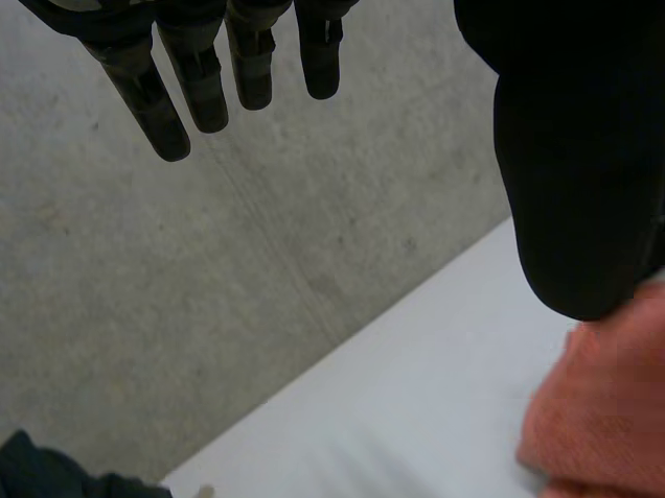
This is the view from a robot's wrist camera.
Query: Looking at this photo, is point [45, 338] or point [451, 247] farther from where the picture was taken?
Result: point [451, 247]
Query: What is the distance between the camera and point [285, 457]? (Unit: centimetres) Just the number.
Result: 46.2
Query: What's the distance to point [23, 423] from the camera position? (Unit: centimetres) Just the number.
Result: 54.7
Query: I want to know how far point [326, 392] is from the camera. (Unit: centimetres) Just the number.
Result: 56.0
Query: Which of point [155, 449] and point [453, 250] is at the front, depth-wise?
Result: point [155, 449]
